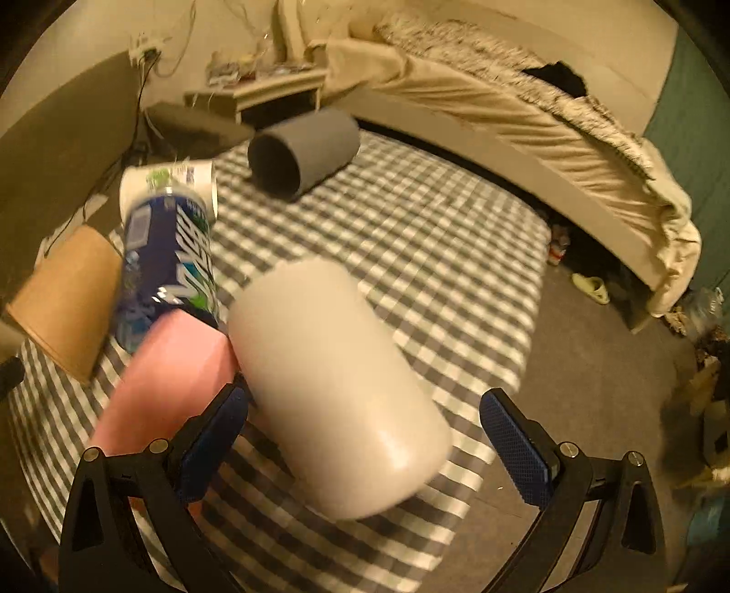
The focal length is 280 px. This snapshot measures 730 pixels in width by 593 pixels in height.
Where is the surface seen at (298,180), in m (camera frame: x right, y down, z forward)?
(-0.064, -0.121, 0.249)

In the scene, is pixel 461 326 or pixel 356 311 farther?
pixel 461 326

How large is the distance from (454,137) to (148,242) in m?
1.070

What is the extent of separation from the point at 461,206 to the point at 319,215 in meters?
0.148

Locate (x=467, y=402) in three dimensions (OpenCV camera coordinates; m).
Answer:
(0.065, 0.060, 0.161)

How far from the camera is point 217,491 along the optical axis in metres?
0.115

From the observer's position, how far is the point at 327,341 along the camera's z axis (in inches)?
3.97

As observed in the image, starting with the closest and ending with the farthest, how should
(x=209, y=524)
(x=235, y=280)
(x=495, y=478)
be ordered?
(x=209, y=524) → (x=235, y=280) → (x=495, y=478)

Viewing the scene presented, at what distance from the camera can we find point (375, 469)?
3.27 inches

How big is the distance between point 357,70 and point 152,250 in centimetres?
123.8

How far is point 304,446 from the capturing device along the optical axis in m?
0.093

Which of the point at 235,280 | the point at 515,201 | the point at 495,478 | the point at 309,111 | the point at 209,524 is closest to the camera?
the point at 209,524

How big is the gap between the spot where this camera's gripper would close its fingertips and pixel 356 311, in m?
0.038

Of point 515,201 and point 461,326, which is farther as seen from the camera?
point 515,201

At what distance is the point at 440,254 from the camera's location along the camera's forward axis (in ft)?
0.749

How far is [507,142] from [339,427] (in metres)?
1.069

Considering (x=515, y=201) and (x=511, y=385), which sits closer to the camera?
(x=511, y=385)

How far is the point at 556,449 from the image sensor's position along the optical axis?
62mm

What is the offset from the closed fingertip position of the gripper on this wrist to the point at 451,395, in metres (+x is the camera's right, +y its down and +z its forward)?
(0.053, 0.019, 0.034)

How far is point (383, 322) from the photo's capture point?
0.187m

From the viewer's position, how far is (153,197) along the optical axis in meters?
0.139

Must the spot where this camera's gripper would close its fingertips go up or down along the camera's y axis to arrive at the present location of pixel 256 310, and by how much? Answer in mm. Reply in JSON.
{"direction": "up", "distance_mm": 35}

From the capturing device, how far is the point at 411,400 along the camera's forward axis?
3.82 inches

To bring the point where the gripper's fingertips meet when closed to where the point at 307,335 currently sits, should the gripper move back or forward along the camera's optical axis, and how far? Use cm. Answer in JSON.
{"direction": "back", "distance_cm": 2.8}

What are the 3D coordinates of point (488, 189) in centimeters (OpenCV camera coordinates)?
(15.5, -14.6, 30.4)

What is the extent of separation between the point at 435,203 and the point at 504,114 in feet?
2.804

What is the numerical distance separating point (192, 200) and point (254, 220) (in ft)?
0.234
